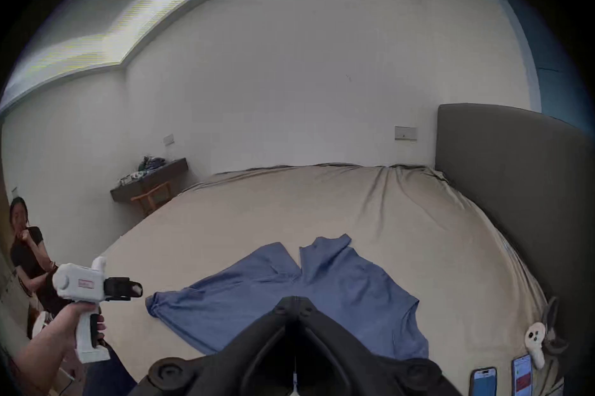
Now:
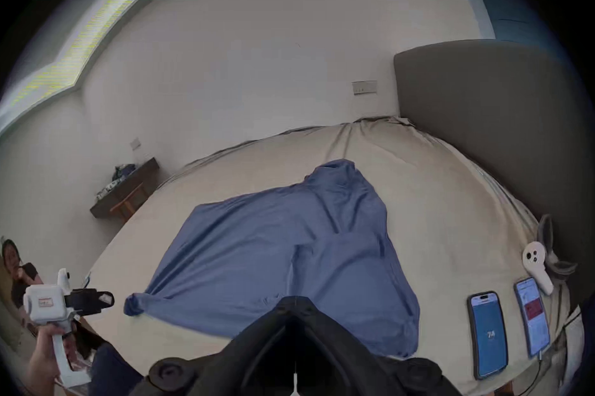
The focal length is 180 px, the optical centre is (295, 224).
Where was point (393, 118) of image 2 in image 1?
[428, 169]
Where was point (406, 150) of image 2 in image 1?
[439, 209]
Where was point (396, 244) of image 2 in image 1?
[421, 314]
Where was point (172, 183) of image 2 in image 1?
[199, 190]
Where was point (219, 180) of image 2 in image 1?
[251, 203]
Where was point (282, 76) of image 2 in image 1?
[328, 107]
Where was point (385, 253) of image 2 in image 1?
[411, 322]
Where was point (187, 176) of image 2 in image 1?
[216, 187]
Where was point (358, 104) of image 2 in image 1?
[397, 149]
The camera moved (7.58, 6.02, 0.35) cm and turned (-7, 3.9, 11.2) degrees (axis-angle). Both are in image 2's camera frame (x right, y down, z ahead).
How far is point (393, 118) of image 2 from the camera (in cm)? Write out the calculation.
In image 1: (428, 169)
Lens distortion: too large to triangulate
Depth ≈ 102.6 cm
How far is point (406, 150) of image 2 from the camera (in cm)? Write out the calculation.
In image 1: (439, 209)
Lens distortion: too large to triangulate
Depth ≈ 63.9 cm
